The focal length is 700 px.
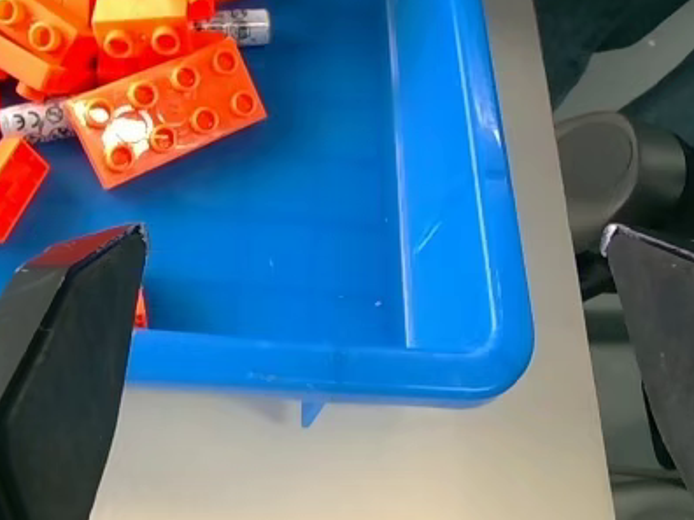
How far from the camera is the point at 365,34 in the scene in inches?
10.18

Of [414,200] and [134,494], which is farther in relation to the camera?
[414,200]

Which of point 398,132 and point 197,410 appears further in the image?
point 398,132

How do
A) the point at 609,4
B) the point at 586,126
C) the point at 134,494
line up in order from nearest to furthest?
the point at 134,494, the point at 586,126, the point at 609,4

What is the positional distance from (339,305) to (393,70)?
96 mm

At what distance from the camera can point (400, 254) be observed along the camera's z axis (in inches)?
8.69

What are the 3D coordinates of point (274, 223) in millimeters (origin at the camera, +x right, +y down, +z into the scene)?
(-23, -11, 215)

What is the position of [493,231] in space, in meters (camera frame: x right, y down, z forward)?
(0.035, -0.007, 0.167)

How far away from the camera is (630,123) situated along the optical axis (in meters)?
0.382

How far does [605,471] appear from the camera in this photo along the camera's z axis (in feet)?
0.686

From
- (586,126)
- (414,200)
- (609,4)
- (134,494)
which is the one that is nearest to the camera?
(134,494)

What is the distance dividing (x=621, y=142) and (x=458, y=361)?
27.4 cm

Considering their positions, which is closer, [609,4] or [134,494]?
[134,494]

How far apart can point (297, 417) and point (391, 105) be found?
0.379 feet

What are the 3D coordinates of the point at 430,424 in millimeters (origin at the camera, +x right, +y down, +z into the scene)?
(24, 47, 202)

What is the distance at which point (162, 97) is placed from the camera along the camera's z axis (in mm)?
209

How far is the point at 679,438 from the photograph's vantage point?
0.083 metres

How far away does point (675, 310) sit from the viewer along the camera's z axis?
83 millimetres

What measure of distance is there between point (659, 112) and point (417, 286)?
0.663 m

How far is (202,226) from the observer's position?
0.209 meters

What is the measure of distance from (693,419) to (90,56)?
0.195m

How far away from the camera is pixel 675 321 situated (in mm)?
83

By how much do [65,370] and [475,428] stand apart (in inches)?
6.04
